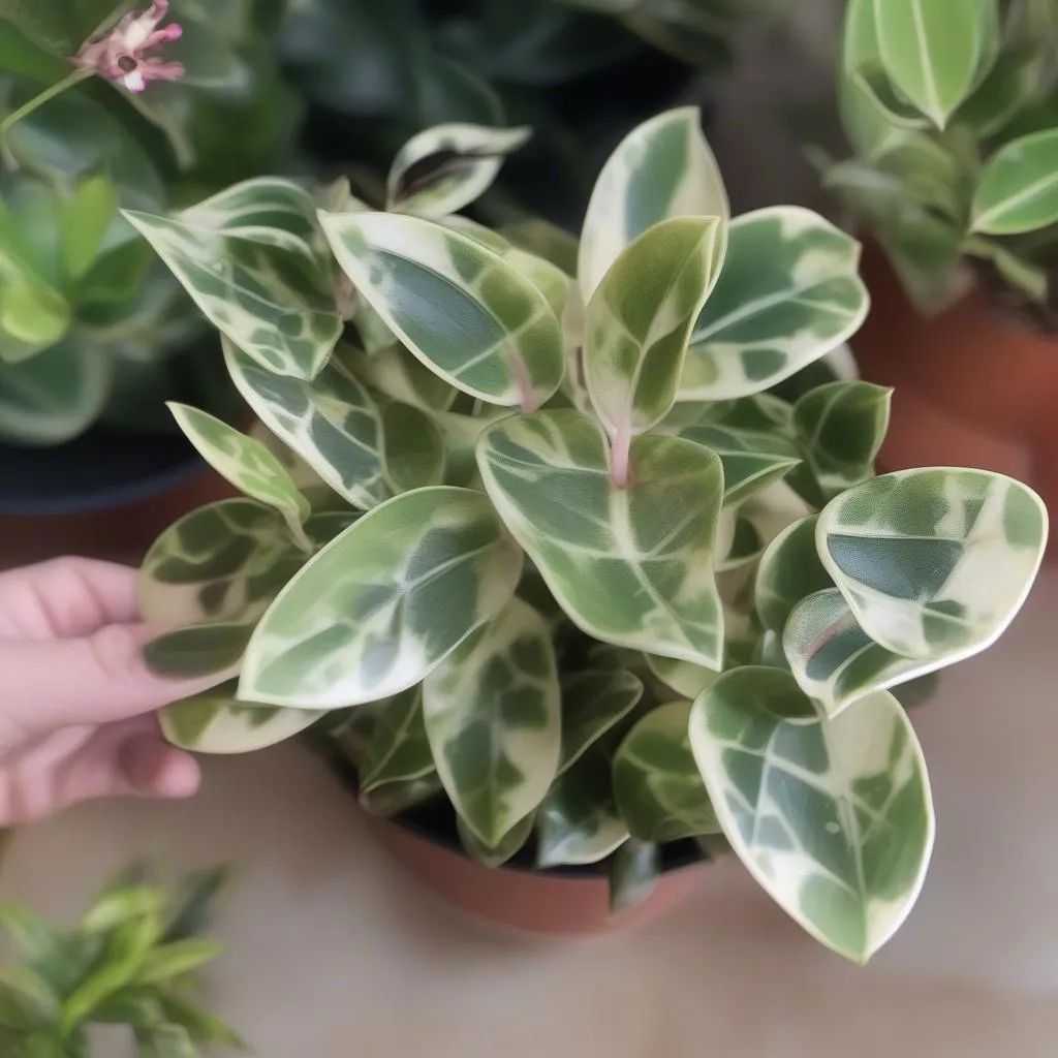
### Tell me if the orange clay pot at (529, 889) is beyond 0.22 meters from the camera.
(A) Yes
(B) No
(A)

### what is distance between the spot at pixel (968, 732) and the orange clay pot at (529, 889)
(A) 0.184 meters
(B) 0.097 meters
(A)

### Give the 3D distance separating the spot at pixel (915, 387) and the spot at pixel (151, 649).
(A) 0.176 meters
(B) 0.274 meters
(B)

### If I'm looking through this camera, how far away is the spot at pixel (536, 524)?
(A) 0.210 meters
(B) 0.336 meters
(B)

### 0.22 meters: is the spot at pixel (151, 649) farther than that from the camera?
(A) Yes
(B) No
(A)

### Estimate how far from the lens the spot at pixel (915, 387) is.
(A) 0.545 meters
(B) 0.954 meters
(A)

### From the camera, how far is the spot at pixel (968, 732)?
(A) 0.572 meters
(B) 1.031 meters
(A)

